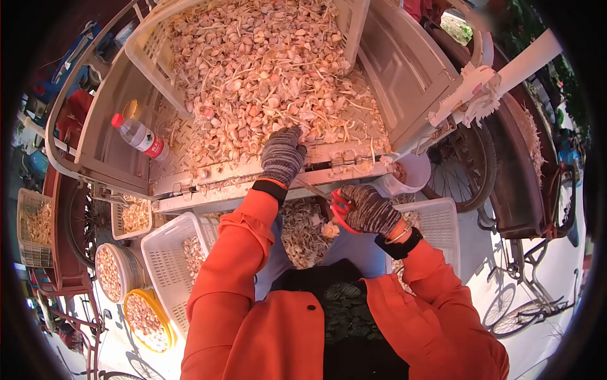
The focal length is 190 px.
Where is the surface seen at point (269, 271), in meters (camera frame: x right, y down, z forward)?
(-0.085, 0.192, 0.448)

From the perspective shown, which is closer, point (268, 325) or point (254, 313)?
point (268, 325)

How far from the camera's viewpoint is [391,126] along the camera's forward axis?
459 mm

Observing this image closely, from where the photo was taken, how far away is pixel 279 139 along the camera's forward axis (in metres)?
0.36

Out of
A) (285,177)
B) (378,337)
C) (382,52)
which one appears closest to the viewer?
(378,337)

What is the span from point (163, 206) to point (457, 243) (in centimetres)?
110.8

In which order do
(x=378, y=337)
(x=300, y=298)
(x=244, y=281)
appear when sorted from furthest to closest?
(x=300, y=298) > (x=244, y=281) > (x=378, y=337)

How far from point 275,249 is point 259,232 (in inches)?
8.55

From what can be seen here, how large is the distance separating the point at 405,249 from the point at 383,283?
78 millimetres

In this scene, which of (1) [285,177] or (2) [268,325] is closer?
(2) [268,325]

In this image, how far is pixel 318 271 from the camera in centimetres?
47.2

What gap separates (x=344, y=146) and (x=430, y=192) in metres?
0.72

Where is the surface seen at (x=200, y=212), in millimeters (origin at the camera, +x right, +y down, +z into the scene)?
(-410, 73, 693)

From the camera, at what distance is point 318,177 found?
475 mm

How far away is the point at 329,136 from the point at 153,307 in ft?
3.03

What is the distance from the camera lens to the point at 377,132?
482mm

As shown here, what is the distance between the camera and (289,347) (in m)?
0.16

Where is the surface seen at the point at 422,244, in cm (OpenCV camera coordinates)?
(21.6, 9.2, 29.8)

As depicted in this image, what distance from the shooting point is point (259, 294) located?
0.41m

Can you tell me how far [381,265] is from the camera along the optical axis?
0.48 meters

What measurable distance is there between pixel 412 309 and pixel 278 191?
0.30 meters

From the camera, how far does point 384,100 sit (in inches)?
18.55

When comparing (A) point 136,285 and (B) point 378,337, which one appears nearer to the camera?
(B) point 378,337
